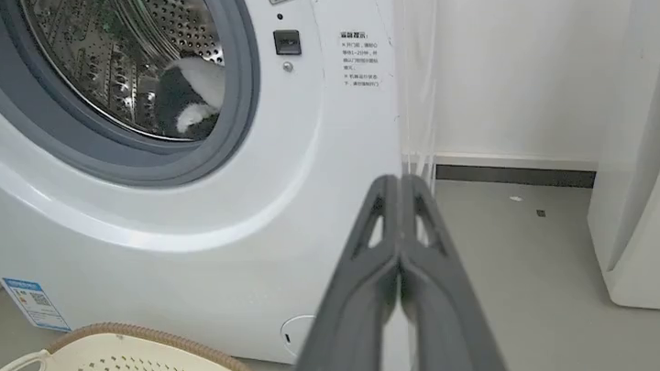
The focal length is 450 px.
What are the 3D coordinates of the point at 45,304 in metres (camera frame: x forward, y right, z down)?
(0.738, -0.425, 0.178)

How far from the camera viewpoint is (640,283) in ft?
2.035

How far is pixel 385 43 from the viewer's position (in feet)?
1.155

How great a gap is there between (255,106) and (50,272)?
431 millimetres

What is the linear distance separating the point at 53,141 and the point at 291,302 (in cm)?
33.3

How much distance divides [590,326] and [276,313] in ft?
1.557

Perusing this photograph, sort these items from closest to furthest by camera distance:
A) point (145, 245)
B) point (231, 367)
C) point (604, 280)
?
point (231, 367) < point (145, 245) < point (604, 280)

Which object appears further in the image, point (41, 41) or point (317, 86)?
point (41, 41)

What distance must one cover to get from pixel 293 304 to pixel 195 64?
371 millimetres

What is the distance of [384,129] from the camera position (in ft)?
1.299

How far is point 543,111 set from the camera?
0.857 meters

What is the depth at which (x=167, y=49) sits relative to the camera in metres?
0.704

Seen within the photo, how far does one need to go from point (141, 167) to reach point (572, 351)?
0.633 meters

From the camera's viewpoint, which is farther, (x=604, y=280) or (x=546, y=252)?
(x=546, y=252)

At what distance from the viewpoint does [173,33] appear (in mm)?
693

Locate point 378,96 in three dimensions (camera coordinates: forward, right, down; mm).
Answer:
(380, 41, -77)

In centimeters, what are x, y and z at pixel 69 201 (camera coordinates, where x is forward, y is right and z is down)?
(60.6, -32.3, 1.8)

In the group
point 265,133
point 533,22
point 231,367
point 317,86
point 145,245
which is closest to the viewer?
point 317,86

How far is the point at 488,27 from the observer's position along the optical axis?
80.3 centimetres

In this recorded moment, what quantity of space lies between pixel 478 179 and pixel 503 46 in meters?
0.309

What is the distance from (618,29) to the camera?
0.727 m

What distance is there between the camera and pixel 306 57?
0.399 metres

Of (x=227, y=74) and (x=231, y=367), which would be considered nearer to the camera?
(x=227, y=74)
